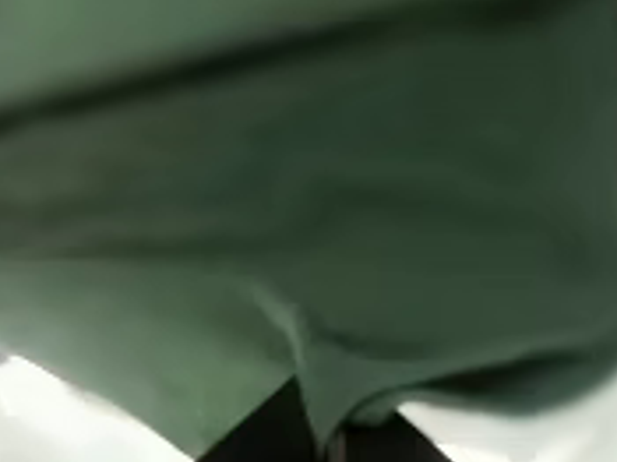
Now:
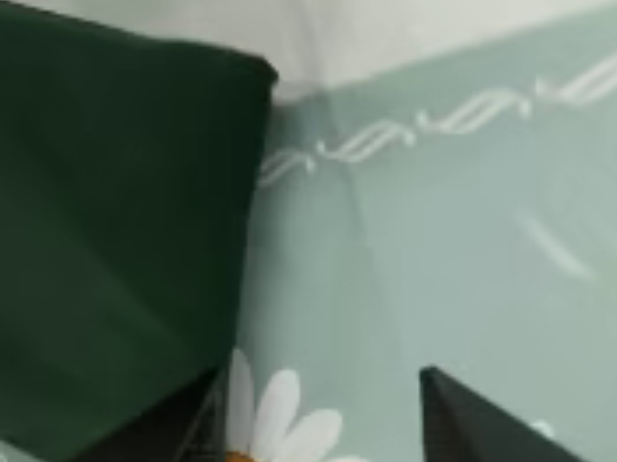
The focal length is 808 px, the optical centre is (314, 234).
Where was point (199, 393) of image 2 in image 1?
on the gripper
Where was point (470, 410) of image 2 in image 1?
on the gripper
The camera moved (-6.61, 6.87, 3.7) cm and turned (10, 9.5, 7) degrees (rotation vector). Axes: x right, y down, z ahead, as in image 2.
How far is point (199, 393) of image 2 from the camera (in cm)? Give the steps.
In image 1: it moves with the camera, so can't triangulate
Estimated depth: about 17.6 cm
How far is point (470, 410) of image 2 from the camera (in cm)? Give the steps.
In image 1: it moves with the camera, so can't triangulate
Estimated depth: about 16.7 cm
